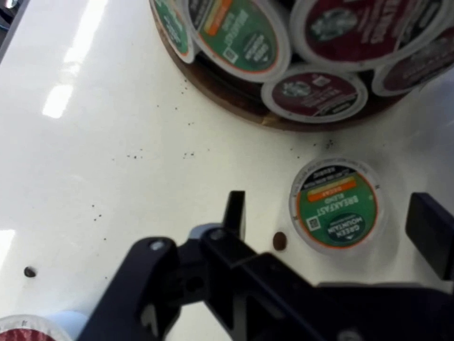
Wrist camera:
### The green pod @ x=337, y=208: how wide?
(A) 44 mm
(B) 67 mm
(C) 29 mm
A

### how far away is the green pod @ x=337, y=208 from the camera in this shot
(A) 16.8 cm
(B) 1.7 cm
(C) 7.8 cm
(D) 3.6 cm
A

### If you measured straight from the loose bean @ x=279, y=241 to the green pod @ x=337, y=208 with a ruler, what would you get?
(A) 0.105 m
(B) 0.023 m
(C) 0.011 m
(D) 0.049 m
D

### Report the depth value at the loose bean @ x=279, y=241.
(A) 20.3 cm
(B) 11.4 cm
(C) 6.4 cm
A

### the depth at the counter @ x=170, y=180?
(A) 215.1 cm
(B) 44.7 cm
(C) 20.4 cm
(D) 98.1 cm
C

